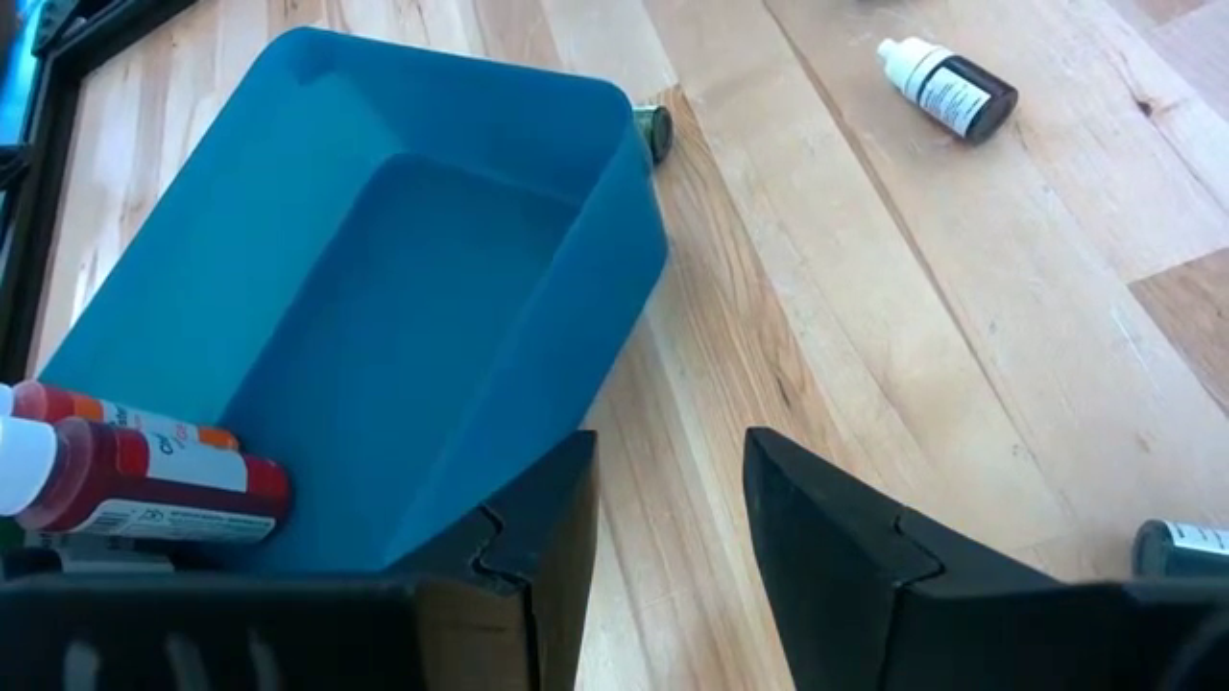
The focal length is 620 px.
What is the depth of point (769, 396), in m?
0.196
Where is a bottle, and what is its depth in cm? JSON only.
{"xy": [100, 478], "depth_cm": 18.7}
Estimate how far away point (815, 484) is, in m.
0.081
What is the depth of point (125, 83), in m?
0.439
